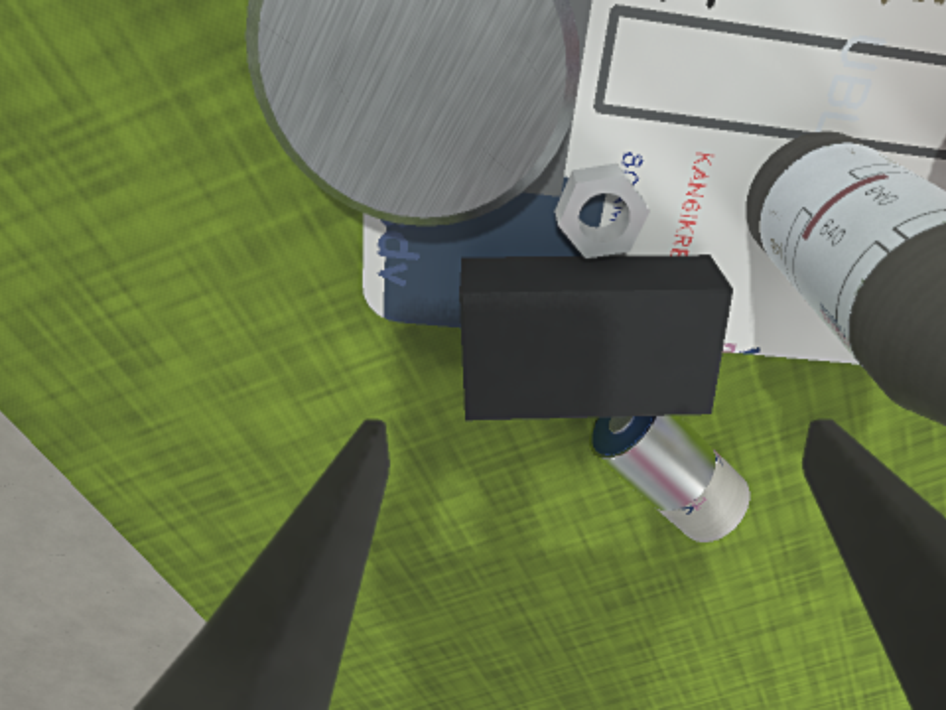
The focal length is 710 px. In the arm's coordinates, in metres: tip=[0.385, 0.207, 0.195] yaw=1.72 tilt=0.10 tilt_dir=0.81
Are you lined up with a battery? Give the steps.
Battery: at (673, 472)
Where the gripper would land: (541, 188)
Offset right in the picture ≈ 0.045 m
Offset up in the picture ≈ -0.097 m
Picture right, in the arm's axes = (cos(yaw), sin(yaw)) = (cos(1.72), sin(1.72)) = (-0.149, 0.989)
Picture up, in the arm's axes = (-sin(yaw), cos(yaw)) = (-0.989, -0.149)
Move = offset right × picture right + offset up × picture up = 0.045 × (-0.149, 0.989) + (-0.097) × (-0.989, -0.149) = (0.089, 0.059) m
Target = tip + move = (0.385, 0.207) + (0.089, 0.059) = (0.474, 0.266) m
Distance to move = √(0.089² + 0.059²) = 0.107 m
Lined up (within 0.02 m)? 0.107 ≥ 0.02, so no
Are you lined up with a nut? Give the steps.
Nut: at (611, 231)
Where the gripper would land: (541, 188)
Offset right in the picture ≈ 0.022 m
Offset up in the picture ≈ -0.012 m
Picture right, in the arm's axes = (cos(yaw), sin(yaw)) = (cos(1.72), sin(1.72)) = (-0.149, 0.989)
Picture up, in the arm's axes = (-sin(yaw), cos(yaw)) = (-0.989, -0.149)
Move = offset right × picture right + offset up × picture up = 0.022 × (-0.149, 0.989) + (-0.012) × (-0.989, -0.149) = (0.009, 0.024) m
Target = tip + move = (0.385, 0.207) + (0.009, 0.024) = (0.394, 0.231) m
Distance to move = √(0.009² + 0.024²) = 0.026 m
Lined up (within 0.02 m)? 0.026 ≥ 0.02, so no
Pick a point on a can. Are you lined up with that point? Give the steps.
Can: at (416, 97)
Where the gripper would land: (541, 188)
Offset right in the picture ≈ -0.035 m
Offset up in the picture ≈ 0.037 m
Picture right, in the arm's axes = (cos(yaw), sin(yaw)) = (cos(1.72), sin(1.72)) = (-0.149, 0.989)
Picture up, in the arm's axes = (-sin(yaw), cos(yaw)) = (-0.989, -0.149)
Move = offset right × picture right + offset up × picture up = -0.035 × (-0.149, 0.989) + 0.037 × (-0.989, -0.149) = (-0.031, -0.040) m
Target = tip + move = (0.385, 0.207) + (-0.031, -0.040) = (0.354, 0.167) m
Distance to move = √((-0.031)² + (-0.040)²) = 0.051 m
Lined up (within 0.02 m)? 0.051 ≥ 0.02, so no
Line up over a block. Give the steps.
Block: at (592, 336)
Where the gripper would land: (541, 188)
Offset right in the picture ≈ 0.014 m
Offset up in the picture ≈ -0.040 m
Picture right, in the arm's axes = (cos(yaw), sin(yaw)) = (cos(1.72), sin(1.72)) = (-0.149, 0.989)
Picture up, in the arm's axes = (-sin(yaw), cos(yaw)) = (-0.989, -0.149)
Move = offset right × picture right + offset up × picture up = 0.014 × (-0.149, 0.989) + (-0.040) × (-0.989, -0.149) = (0.037, 0.020) m
Target = tip + move = (0.385, 0.207) + (0.037, 0.020) = (0.422, 0.227) m
Distance to move = √(0.037² + 0.020²) = 0.042 m
Lined up before moving (within 0.02 m)? 0.042 ≥ 0.02, so no
